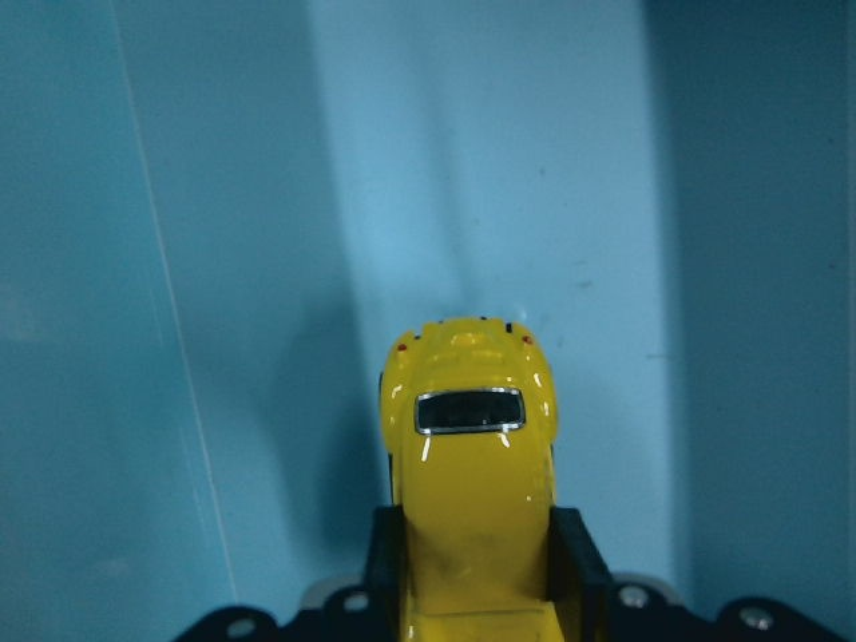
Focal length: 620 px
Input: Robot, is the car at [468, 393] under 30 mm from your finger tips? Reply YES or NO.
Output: NO.
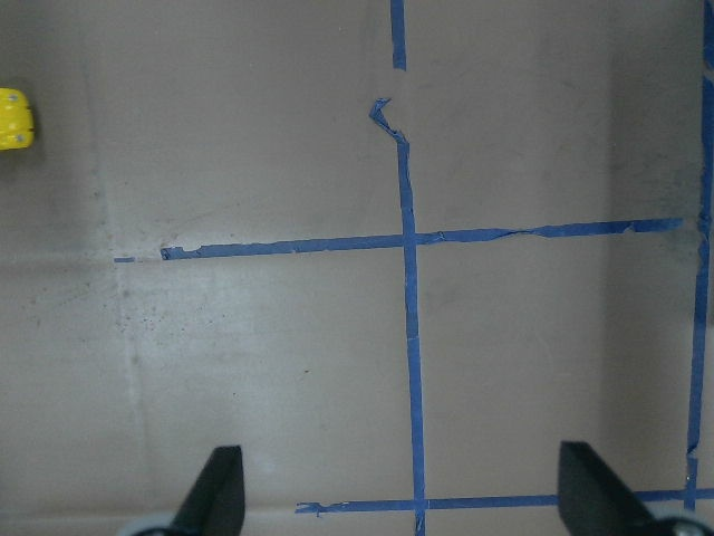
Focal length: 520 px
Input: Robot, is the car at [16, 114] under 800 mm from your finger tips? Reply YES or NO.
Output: YES.
